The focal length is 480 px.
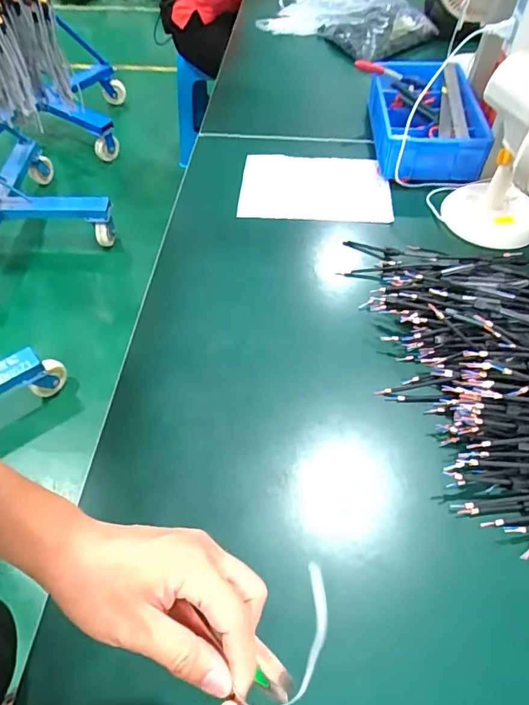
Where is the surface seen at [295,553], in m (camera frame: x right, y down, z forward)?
(0.037, 0.240, 0.567)

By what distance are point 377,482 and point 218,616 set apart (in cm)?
37.7

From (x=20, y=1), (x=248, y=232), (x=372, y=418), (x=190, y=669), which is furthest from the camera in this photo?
(x=20, y=1)

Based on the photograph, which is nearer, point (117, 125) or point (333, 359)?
point (333, 359)

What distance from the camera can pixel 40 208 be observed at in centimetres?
178.2

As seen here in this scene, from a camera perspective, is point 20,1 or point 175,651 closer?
point 175,651

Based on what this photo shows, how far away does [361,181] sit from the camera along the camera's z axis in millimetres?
993

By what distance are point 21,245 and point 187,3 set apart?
1065mm

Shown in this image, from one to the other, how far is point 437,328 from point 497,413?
0.520 ft

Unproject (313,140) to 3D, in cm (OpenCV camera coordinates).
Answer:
(10.5, -45.2, 102.9)

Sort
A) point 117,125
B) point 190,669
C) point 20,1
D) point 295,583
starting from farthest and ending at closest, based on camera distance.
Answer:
point 117,125 > point 20,1 > point 295,583 > point 190,669

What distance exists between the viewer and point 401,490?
601 mm

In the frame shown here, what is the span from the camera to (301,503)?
0.602m

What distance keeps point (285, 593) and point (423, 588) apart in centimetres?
15.7

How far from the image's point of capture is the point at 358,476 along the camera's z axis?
2.016ft

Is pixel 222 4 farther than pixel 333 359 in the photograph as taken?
Yes

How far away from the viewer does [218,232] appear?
0.892 meters

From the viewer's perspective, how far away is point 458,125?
0.944 m

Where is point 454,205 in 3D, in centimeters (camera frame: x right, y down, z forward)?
(34.7, -26.8, 88.1)

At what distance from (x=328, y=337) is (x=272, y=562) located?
340mm

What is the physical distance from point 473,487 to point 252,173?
0.773 metres

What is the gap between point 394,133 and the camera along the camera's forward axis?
94.7 centimetres

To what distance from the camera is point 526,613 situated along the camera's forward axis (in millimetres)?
508
